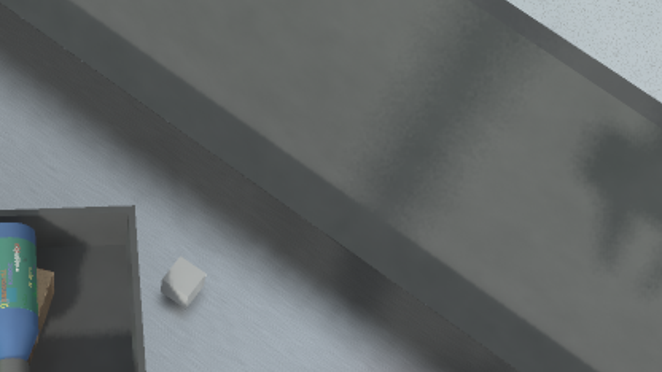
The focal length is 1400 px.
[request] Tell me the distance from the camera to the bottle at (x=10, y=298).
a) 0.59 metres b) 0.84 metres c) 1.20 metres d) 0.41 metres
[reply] c
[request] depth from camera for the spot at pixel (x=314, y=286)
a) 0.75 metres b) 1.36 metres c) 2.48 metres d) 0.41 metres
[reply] b
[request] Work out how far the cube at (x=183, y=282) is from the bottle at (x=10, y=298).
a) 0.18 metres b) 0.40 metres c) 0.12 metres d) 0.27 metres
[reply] a
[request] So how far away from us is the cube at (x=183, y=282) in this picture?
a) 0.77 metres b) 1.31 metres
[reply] b
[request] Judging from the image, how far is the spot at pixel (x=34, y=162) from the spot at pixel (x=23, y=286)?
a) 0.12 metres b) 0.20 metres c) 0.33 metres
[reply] b
